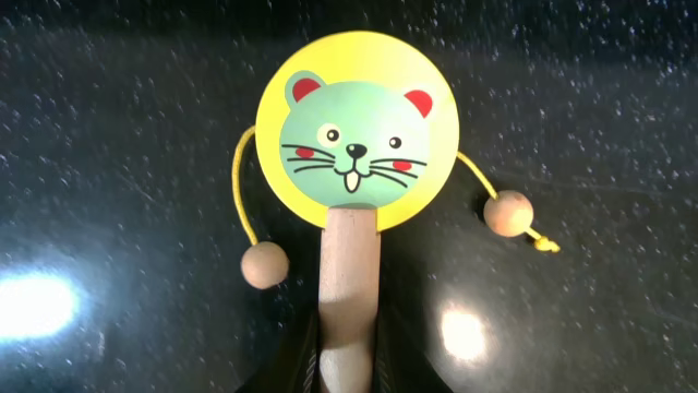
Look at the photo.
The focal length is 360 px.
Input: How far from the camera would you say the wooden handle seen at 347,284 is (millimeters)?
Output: The depth is 85 mm.
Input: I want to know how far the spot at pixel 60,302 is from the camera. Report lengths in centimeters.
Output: That's 9.7 cm.
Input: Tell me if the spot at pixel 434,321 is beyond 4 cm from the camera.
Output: yes
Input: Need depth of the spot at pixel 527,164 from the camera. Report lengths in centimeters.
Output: Maybe 9.6 cm.
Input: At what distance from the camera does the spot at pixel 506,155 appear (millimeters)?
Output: 96 mm, roughly.
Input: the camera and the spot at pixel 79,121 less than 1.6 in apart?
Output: no
